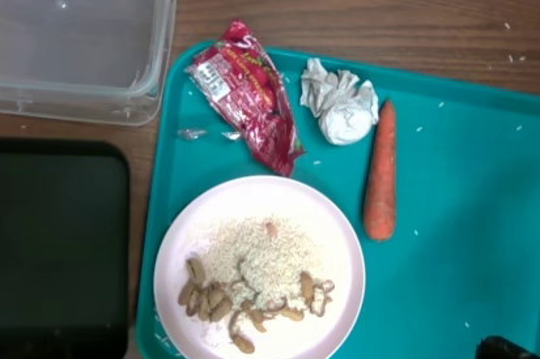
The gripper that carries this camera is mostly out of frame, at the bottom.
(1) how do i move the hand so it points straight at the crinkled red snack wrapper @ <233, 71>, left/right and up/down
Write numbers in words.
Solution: Left by three centimetres, up by one centimetre
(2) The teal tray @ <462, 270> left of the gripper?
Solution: No
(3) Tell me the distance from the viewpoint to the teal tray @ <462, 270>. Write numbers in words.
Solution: Forty-two centimetres
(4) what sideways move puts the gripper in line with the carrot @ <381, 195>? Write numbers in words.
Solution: Right by ten centimetres
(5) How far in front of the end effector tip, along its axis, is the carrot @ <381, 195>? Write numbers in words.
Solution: Twenty-eight centimetres
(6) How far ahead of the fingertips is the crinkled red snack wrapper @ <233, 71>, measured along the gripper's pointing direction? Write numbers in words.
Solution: Thirty-one centimetres
